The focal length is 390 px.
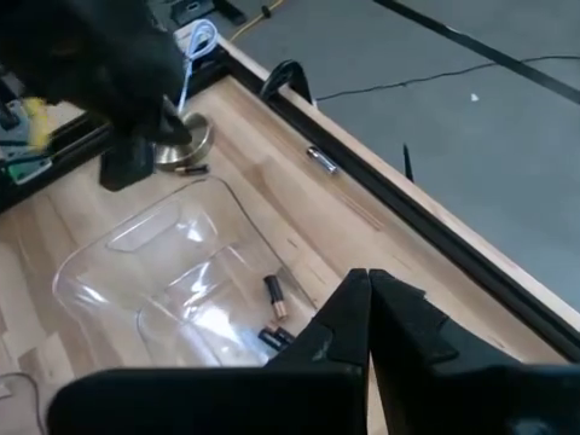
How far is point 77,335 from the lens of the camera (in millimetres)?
444

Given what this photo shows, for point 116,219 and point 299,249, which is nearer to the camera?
point 299,249

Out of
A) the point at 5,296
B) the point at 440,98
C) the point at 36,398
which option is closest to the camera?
the point at 36,398

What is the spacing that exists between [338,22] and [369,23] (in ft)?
0.559

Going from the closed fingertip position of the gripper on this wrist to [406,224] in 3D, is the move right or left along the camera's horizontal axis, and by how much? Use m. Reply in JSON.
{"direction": "right", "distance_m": 0.106}

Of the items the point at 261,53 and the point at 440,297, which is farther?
the point at 261,53

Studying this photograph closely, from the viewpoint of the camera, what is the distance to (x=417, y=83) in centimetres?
176.2

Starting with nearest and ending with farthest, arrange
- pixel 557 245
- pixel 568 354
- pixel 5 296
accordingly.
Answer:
pixel 568 354 → pixel 5 296 → pixel 557 245

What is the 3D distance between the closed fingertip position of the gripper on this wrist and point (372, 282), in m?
0.014

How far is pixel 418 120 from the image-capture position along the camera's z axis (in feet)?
5.388

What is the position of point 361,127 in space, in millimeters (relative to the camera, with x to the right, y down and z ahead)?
(315, -391, 1682)

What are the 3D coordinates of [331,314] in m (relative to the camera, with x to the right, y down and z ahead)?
(0.008, 0.019, 0.076)

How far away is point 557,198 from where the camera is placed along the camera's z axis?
1.314m

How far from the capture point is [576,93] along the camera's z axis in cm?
154.5

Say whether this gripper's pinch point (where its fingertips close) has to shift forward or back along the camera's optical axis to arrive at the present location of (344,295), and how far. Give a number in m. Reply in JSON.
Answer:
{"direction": "back", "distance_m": 0.022}

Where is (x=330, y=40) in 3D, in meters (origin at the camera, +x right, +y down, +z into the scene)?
(0.218, -0.938, 2.065)

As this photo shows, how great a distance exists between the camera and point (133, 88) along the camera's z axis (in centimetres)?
34.5

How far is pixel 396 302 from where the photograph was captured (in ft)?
0.264

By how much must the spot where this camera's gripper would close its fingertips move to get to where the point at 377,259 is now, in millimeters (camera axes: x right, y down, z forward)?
(70, 26, 302)

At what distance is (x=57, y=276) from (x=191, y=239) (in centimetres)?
16.4

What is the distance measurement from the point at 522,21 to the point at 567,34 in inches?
8.84

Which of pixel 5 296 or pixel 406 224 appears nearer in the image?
pixel 406 224

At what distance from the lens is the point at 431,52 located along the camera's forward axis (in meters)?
1.857

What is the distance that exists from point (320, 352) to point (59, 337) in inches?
18.54

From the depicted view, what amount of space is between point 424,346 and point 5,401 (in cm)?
49.6

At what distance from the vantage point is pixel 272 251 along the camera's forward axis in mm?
445

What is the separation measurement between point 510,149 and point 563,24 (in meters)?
0.880
